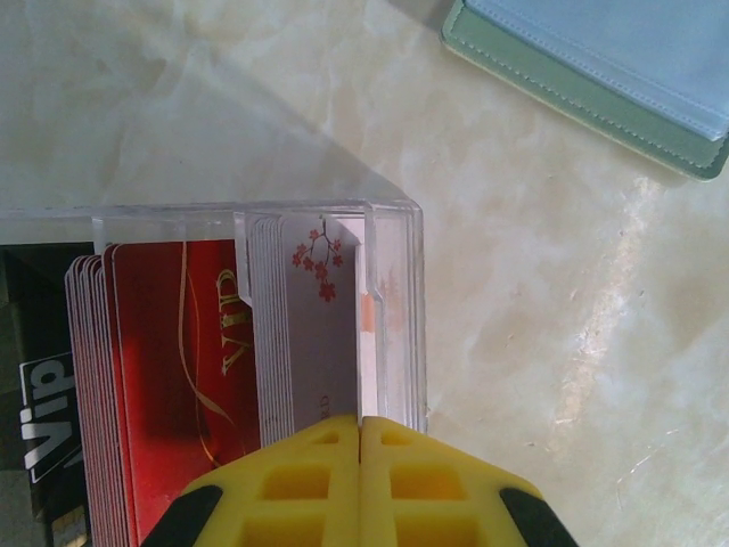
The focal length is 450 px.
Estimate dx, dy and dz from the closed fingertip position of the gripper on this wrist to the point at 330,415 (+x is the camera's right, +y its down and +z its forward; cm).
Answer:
(-0.7, 0.0, 1.7)

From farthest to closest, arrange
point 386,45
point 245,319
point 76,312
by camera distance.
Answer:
point 386,45 → point 245,319 → point 76,312

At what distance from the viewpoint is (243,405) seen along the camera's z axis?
0.414 ft

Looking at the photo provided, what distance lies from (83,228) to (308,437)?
13.4 cm

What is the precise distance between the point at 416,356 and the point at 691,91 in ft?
0.41

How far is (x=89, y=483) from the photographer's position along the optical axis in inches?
4.04

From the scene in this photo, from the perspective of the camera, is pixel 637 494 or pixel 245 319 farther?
pixel 637 494

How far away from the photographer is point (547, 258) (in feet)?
0.53

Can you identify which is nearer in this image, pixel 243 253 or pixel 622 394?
pixel 243 253

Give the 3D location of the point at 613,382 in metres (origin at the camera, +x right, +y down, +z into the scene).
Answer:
(0.095, 0.039, 0.164)

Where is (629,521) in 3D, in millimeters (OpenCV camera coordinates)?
(104, 93, 169)

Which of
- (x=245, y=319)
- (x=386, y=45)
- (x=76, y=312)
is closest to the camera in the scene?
(x=76, y=312)

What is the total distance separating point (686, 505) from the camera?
0.17 metres

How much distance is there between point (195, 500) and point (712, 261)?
0.18m

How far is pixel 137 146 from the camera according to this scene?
0.16 m

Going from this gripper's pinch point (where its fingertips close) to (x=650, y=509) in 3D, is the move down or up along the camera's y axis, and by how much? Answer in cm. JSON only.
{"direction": "down", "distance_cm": 5.4}

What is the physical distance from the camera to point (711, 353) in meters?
0.16

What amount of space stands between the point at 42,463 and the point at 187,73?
12.9 cm

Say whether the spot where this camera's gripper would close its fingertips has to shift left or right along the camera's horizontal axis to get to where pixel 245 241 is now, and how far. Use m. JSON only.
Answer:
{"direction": "left", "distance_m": 0.028}

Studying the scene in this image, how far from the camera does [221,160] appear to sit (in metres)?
0.16

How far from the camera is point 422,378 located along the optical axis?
165 millimetres

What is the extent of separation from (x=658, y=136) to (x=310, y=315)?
13.0 centimetres

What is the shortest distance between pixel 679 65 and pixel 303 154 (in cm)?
12.7

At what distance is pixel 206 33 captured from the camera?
0.514 ft

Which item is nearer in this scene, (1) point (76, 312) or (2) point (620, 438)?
(1) point (76, 312)

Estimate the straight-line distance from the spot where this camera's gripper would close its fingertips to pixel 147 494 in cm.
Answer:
5.4

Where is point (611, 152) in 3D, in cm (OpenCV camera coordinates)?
(8.9, -4.4, 15.6)
